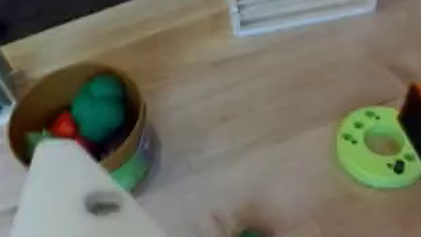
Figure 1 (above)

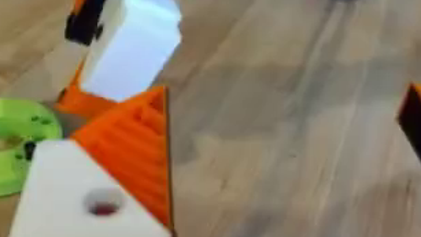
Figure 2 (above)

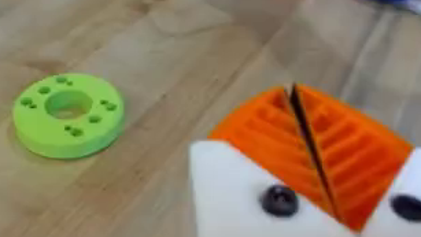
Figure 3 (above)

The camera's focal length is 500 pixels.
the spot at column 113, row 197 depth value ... 14 in
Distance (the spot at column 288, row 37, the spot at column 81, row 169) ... 11 in
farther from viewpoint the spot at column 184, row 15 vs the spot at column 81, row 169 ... The spot at column 184, row 15
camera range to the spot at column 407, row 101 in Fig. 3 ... 19 in
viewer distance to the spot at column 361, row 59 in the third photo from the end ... 24 in
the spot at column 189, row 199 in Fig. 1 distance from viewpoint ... 21 in
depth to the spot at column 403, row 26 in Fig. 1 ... 25 in
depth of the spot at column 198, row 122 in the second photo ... 17 in
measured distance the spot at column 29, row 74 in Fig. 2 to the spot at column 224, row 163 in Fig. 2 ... 8 in
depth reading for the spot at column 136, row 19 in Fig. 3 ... 21 in
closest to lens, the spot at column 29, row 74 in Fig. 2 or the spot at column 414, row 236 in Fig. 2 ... The spot at column 414, row 236 in Fig. 2
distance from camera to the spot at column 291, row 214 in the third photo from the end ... 20 in
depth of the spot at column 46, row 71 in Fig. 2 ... 18 in
